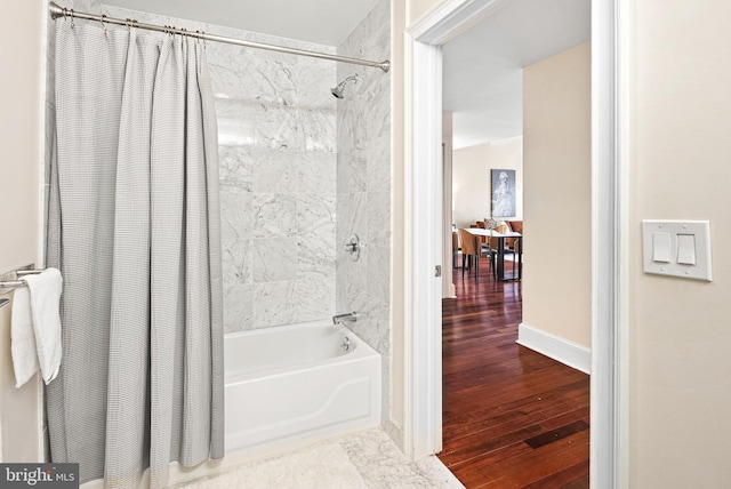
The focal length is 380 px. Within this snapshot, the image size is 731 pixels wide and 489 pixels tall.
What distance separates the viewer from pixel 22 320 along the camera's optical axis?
1118 millimetres

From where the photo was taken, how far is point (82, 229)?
1.52m

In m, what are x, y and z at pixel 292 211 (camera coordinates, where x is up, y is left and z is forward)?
(0.23, 0.50, 2.63)

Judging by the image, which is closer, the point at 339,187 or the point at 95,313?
the point at 95,313

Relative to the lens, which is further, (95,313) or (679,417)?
(95,313)

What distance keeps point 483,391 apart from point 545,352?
0.94 m

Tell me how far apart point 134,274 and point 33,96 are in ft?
2.34

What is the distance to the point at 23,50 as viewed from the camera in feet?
4.03

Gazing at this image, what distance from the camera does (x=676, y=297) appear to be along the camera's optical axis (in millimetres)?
805

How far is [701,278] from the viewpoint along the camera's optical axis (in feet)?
2.50

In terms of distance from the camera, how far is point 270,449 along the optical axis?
1.87 m

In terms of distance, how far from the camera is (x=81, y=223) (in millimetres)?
1517

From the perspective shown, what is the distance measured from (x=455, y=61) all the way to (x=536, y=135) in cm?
92

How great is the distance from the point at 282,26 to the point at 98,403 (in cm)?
228

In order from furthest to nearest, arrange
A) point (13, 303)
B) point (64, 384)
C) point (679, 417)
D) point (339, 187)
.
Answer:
point (339, 187) → point (64, 384) → point (13, 303) → point (679, 417)

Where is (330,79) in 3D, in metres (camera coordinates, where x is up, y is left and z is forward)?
(1.18, 0.25, 2.70)

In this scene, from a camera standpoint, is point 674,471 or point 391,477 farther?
point 391,477

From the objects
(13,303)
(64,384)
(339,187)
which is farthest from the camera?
(339,187)

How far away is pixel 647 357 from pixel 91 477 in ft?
6.73

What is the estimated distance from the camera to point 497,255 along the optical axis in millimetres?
6273

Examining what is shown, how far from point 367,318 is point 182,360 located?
102cm

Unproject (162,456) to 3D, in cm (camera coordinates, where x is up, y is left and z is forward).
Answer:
(-88, 84, 157)

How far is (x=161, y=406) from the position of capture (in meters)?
1.56
